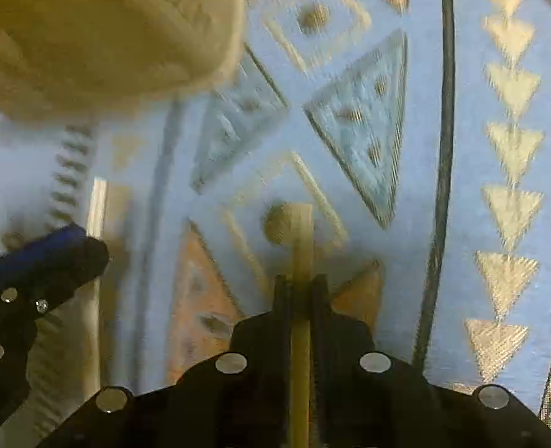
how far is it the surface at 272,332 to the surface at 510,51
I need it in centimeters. Around 15.5 centimeters, point to point.
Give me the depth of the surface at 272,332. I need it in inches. Looks like 3.8 inches.
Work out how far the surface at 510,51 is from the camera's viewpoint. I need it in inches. About 5.4 inches from the camera.
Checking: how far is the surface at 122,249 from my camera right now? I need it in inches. Looks like 7.7 inches.
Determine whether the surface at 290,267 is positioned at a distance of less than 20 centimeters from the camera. Yes.
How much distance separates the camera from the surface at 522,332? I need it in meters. 0.127 meters or so.
